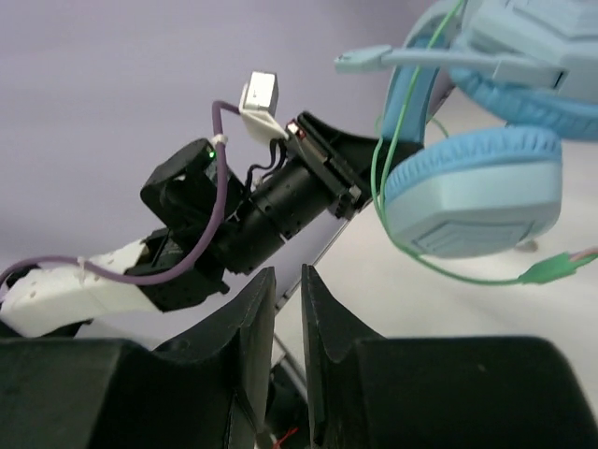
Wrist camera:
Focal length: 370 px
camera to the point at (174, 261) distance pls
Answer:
approximately 32.0 centimetres
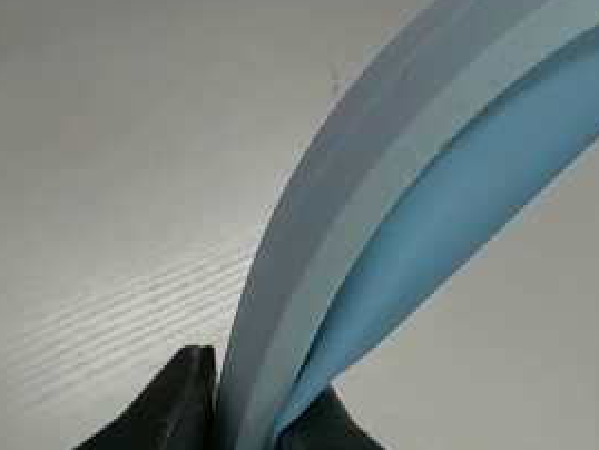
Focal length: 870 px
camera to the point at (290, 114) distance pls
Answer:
approximately 56.2 centimetres
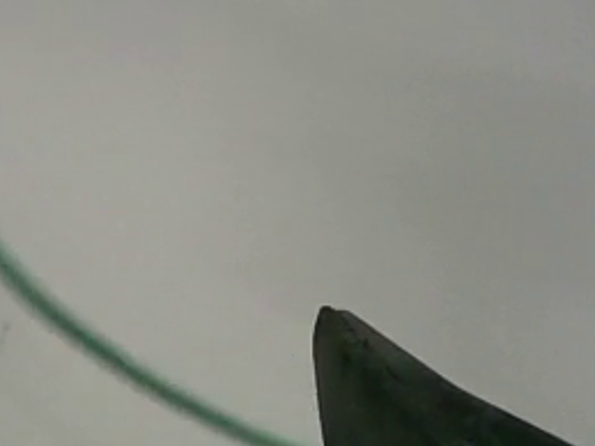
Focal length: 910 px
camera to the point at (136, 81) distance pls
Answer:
approximately 40.1 centimetres
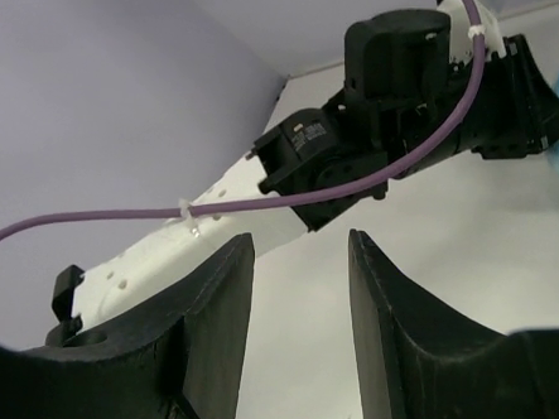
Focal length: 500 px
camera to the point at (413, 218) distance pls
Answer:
approximately 55.6 centimetres
